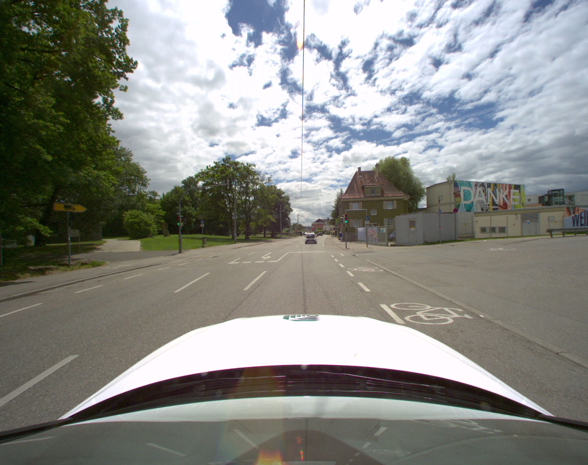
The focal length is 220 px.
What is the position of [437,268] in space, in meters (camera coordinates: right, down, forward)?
(5.30, 1.39, 8.38)

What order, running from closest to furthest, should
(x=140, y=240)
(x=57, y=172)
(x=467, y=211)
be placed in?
(x=57, y=172) → (x=140, y=240) → (x=467, y=211)

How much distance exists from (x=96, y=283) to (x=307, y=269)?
26.5ft

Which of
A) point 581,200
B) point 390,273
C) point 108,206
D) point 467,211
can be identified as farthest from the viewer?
point 581,200

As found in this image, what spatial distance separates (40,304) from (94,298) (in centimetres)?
109

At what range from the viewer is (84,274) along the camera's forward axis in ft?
32.1

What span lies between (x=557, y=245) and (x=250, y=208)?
4698cm

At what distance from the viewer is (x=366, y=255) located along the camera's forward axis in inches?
546

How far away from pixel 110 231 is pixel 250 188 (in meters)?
36.7

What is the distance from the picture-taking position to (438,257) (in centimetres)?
1099

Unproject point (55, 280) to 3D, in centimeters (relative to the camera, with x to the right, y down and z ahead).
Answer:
(-957, 191, 867)

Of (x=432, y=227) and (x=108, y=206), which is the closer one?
(x=432, y=227)

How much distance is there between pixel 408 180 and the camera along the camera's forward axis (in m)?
45.1

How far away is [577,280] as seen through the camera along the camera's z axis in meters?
5.66

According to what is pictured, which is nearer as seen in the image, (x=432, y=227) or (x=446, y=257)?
(x=446, y=257)

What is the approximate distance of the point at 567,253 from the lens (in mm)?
9357

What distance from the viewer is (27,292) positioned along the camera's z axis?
22.4ft

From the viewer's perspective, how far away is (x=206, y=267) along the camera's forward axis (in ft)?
37.7

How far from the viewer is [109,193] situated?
1811cm

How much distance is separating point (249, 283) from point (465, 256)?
10352mm

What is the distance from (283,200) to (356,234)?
44769mm

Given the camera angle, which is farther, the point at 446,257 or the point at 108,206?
the point at 108,206

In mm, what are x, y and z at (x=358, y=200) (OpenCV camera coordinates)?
(10004, -4922, 36105)
